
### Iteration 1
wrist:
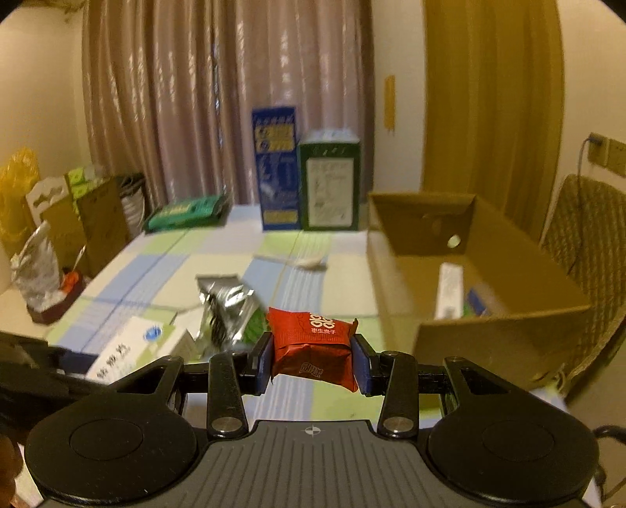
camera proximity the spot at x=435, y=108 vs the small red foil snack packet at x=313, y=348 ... the small red foil snack packet at x=313, y=348
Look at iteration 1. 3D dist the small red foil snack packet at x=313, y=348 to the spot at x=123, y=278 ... 55.6 cm

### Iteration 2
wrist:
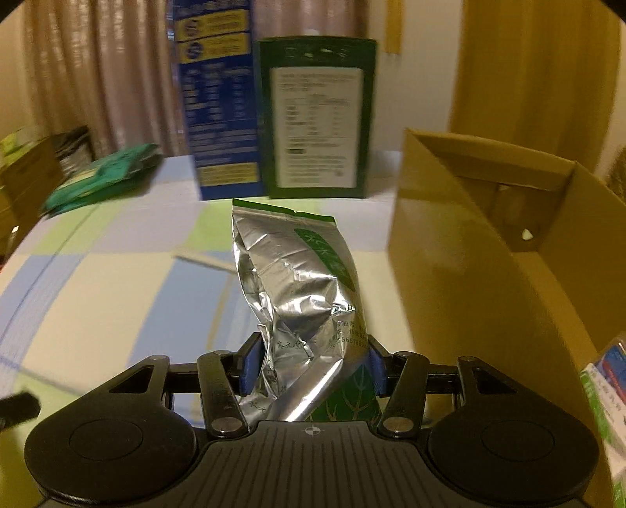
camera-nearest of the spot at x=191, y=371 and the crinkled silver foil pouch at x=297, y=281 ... the spot at x=191, y=371
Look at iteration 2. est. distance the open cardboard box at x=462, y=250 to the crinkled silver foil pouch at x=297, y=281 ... 8.1 cm
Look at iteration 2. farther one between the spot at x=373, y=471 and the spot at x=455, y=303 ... the spot at x=455, y=303
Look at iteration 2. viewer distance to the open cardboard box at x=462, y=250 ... 12.9 cm
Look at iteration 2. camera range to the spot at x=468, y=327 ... 12.5 cm
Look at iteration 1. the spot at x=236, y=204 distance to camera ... 161.8 cm
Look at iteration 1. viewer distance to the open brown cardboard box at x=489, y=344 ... 22.0 cm
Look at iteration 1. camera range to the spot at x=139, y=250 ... 62.1 cm
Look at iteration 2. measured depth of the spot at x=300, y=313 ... 12.5 cm
